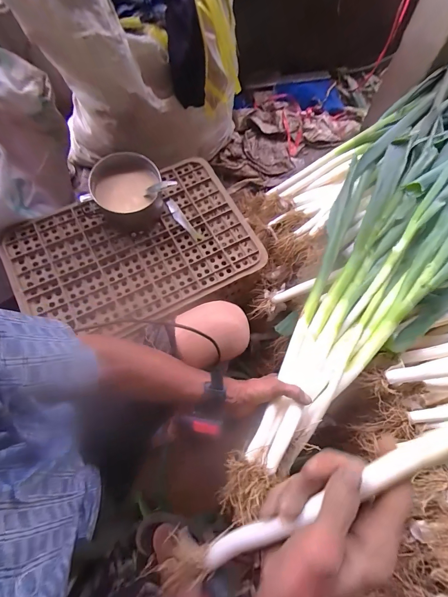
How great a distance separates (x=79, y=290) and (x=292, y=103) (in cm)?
103.3

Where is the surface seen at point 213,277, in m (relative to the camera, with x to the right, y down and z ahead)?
(-0.024, -0.045, 0.678)

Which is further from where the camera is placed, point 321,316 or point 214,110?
point 214,110

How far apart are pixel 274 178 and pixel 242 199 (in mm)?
153

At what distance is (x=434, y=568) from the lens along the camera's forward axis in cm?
48.7

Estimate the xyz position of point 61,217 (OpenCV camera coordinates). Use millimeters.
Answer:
(-368, -183, 695)

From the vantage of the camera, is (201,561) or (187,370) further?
(187,370)

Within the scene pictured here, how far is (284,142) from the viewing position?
1135mm

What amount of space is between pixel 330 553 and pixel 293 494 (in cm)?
4.8

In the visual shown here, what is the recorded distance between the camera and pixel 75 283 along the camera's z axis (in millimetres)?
652

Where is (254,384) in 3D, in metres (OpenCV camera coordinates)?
(0.049, 0.137, 0.491)

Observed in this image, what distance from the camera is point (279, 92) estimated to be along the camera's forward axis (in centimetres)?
116.4

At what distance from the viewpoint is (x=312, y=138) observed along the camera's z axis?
3.723ft

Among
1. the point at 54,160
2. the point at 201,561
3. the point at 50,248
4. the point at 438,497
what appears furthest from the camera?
the point at 54,160

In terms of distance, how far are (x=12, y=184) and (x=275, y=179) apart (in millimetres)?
784

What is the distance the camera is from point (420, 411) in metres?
0.556

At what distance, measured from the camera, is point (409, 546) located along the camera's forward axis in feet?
1.703

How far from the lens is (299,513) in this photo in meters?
0.237

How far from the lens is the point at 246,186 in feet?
3.476

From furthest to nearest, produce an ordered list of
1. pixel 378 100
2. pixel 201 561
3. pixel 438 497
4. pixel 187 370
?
pixel 378 100, pixel 438 497, pixel 187 370, pixel 201 561

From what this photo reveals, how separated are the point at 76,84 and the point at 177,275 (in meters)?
0.505

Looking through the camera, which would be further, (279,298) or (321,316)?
(279,298)

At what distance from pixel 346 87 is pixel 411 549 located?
145.0 cm
